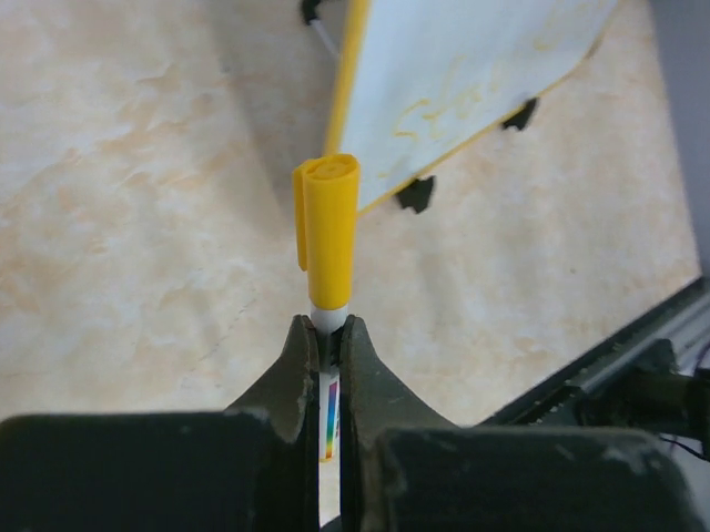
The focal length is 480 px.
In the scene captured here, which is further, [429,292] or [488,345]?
[488,345]

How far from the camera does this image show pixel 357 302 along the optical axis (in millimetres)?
347

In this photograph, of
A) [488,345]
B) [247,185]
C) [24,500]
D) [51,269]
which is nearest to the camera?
[24,500]

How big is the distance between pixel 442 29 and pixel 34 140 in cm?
21.4

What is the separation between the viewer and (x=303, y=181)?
98 millimetres

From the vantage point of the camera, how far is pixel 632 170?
578mm

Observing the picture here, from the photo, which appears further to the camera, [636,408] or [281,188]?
[636,408]

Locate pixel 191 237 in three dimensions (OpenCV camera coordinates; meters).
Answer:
(-0.098, -0.017, 0.282)

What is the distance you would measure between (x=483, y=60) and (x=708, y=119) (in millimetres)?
527

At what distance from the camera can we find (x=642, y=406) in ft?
1.66

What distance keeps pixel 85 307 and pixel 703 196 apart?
769 mm

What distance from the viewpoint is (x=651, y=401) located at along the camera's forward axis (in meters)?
0.50

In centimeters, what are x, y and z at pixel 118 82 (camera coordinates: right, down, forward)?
(-13.4, -10.4, 26.4)

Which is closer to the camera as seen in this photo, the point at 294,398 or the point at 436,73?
the point at 294,398

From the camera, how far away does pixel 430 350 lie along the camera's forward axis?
38.4cm

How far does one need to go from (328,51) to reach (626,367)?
45.3 cm

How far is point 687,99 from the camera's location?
2.123 feet

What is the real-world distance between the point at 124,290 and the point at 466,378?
0.28m

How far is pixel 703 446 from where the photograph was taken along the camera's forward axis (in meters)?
0.45

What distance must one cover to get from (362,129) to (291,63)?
0.12 metres

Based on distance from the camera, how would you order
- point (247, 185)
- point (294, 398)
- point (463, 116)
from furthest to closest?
point (463, 116) → point (247, 185) → point (294, 398)

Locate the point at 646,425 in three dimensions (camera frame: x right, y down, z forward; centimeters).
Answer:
(30.1, 16.5, 50.6)

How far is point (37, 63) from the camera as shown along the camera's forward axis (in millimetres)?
241
